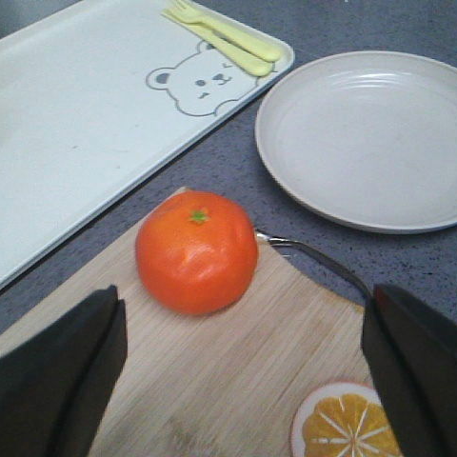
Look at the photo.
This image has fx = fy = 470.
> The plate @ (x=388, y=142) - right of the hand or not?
yes
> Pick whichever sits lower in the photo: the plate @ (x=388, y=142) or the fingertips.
In the photo, the fingertips appear lower than the plate @ (x=388, y=142).
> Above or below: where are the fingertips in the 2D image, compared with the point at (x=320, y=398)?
In the 2D image, the fingertips are above the point at (x=320, y=398).
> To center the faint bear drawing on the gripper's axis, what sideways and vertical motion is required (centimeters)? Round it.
Pointing the fingers straight at the faint bear drawing calls for a shift of 3cm to the left and 3cm up.
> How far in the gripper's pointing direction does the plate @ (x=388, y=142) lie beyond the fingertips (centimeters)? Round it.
Projected onto the approach axis, the distance from the fingertips to the plate @ (x=388, y=142) comes to 28cm.
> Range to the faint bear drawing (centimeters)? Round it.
The z-distance from the camera to the faint bear drawing is 44cm.
